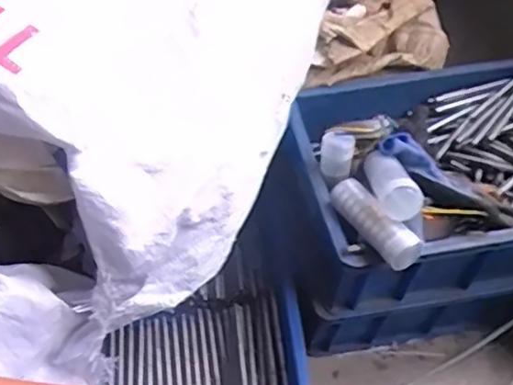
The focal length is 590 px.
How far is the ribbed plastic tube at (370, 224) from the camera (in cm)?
67.5
